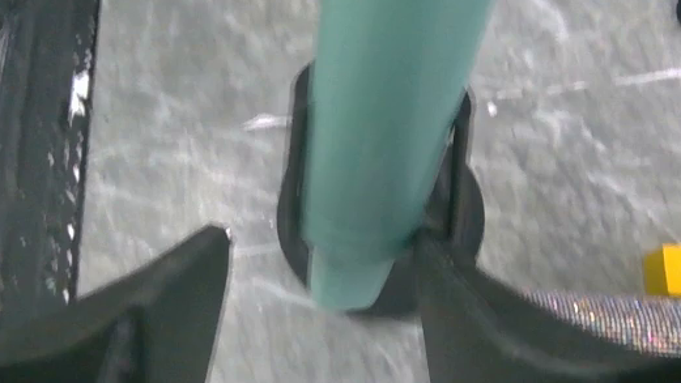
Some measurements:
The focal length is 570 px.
**How much does the wrist need to advance for the fingertips to be even with the yellow cube? Report lengths in cm.**
6.1

**Sideways, where's the yellow cube compared to the fingertips? Report lengths in cm.**
17.5 right

